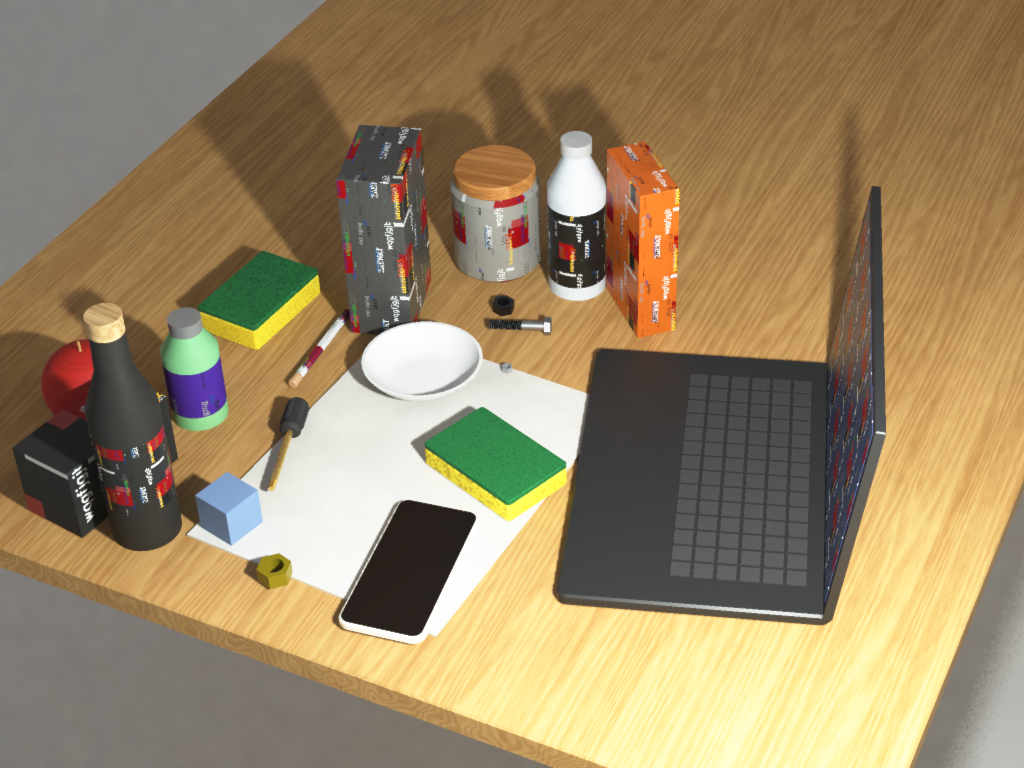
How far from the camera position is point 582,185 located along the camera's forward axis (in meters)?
1.770

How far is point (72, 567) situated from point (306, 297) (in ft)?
1.302

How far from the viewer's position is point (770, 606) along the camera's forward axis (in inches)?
59.28

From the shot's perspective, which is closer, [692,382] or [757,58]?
[692,382]

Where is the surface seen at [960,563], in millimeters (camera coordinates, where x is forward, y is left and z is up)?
(1554, -373, -149)

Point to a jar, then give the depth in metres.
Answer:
[496,213], 1.815 metres

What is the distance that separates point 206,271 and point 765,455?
62.0cm

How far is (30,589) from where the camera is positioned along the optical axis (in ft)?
9.065

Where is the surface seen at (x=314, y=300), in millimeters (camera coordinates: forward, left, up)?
(1861, 197, 83)

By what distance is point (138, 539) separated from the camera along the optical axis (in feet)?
5.194

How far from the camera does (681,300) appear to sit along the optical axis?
1.844 metres

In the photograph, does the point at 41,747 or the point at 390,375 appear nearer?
the point at 390,375

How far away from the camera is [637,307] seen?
1776 millimetres

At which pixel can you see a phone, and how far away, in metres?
[409, 571], 1.549 metres

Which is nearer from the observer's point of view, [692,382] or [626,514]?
[626,514]

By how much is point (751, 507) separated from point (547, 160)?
595 millimetres

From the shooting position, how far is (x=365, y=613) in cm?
151.4

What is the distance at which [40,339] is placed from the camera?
5.984 feet

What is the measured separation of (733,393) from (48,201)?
2175 mm
